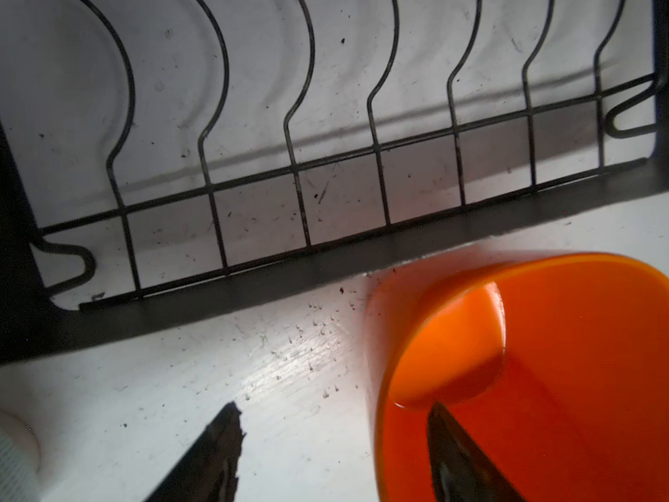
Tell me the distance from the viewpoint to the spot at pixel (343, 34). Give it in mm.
131 millimetres.
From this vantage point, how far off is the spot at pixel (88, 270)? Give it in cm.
13.7 centimetres.
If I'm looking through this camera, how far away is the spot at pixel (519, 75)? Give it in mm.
142 millimetres.
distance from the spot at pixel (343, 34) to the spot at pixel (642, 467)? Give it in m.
0.199 metres.
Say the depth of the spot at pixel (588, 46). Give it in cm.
14.4 centimetres.
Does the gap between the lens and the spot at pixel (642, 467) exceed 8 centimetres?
Yep.
